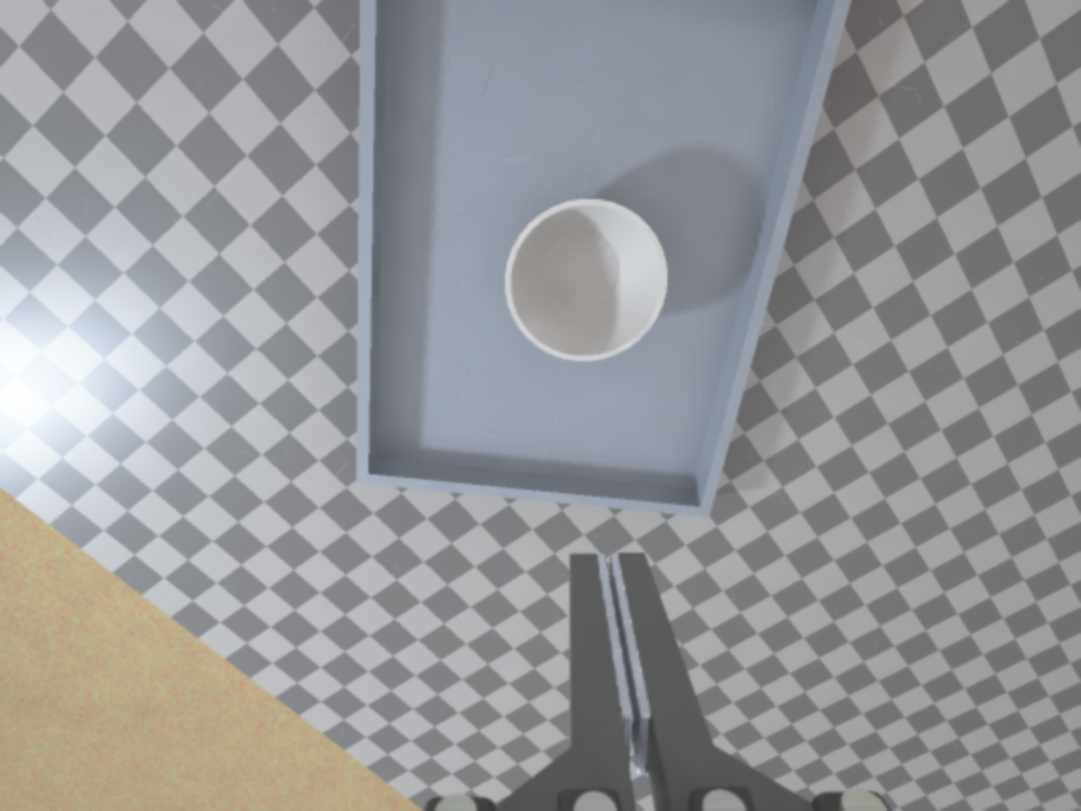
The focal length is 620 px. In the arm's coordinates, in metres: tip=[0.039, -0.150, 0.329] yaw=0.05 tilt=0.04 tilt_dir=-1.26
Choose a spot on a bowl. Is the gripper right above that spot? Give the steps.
Bowl: at (586, 279)
Where the gripper would land: (554, 277)
Offset right in the picture ≈ 0.019 m
Offset up in the picture ≈ -0.002 m
Picture right, in the arm's axes = (cos(yaw), sin(yaw)) = (cos(0.05), sin(0.05)) = (0.999, 0.050)
Picture up, in the arm's axes = (-sin(yaw), cos(yaw)) = (-0.050, 0.999)
Move = offset right × picture right + offset up × picture up = 0.019 × (0.999, 0.050) + (-0.002) × (-0.050, 0.999) = (0.019, -0.001) m
Goal = tip + move = (0.039, -0.150) + (0.019, -0.001) = (0.058, -0.151) m
Distance to move = √(0.019² + (-0.001)²) = 0.019 m
Lined up (within 0.02 m)? 0.019 < 0.02, so yes
